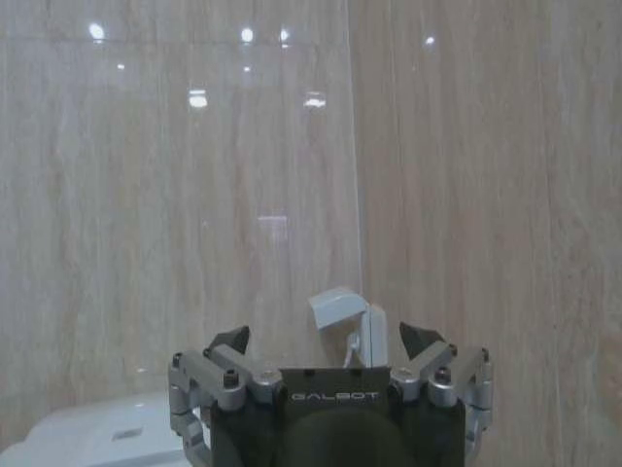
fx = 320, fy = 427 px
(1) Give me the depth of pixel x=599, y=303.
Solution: Roughly 24.2 cm.
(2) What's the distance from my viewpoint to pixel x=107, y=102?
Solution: Roughly 69.5 cm.
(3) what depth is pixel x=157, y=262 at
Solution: Roughly 67.8 cm.
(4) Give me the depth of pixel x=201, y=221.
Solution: Roughly 69.8 cm.
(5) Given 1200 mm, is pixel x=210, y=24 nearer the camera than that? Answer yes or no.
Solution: Yes.
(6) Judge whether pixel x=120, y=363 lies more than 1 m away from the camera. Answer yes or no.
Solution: No.
